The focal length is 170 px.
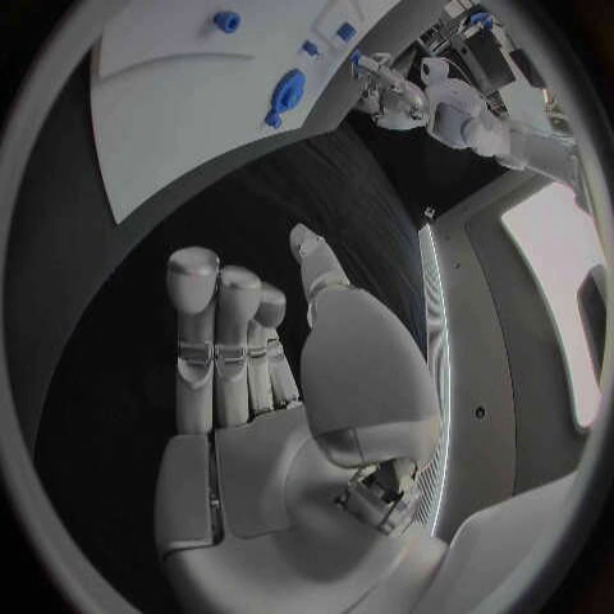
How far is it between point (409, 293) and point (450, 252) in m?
1.166

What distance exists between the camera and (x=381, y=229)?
148.1 centimetres

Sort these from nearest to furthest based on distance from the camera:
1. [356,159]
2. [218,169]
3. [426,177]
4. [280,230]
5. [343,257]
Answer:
1. [218,169]
2. [280,230]
3. [343,257]
4. [356,159]
5. [426,177]

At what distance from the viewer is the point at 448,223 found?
6.899 feet

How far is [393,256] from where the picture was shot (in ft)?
4.796

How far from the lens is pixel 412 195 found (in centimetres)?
242.7

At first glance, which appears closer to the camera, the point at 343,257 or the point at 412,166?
the point at 343,257

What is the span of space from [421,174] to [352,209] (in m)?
2.260

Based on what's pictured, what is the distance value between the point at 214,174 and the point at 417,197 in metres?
3.386

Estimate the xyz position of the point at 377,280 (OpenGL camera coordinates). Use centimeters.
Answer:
(53.6, 14.8, -113.7)

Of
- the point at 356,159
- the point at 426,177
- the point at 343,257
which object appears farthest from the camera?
the point at 426,177

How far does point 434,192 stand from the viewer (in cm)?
223.7

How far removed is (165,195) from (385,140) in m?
3.312

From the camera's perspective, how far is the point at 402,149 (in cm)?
212.5

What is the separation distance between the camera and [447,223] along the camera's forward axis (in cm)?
212.8

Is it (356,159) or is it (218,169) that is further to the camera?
(356,159)

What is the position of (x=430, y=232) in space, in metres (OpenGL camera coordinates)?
(2.197, 1.023, -2.359)

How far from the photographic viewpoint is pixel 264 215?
71.9cm

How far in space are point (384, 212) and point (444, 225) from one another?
1.528 metres

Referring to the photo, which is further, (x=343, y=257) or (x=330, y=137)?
(x=330, y=137)

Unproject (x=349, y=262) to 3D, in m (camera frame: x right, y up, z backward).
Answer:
(0.288, 0.211, -0.993)

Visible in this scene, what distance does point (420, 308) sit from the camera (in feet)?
5.087

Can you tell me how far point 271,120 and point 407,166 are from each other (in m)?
3.232
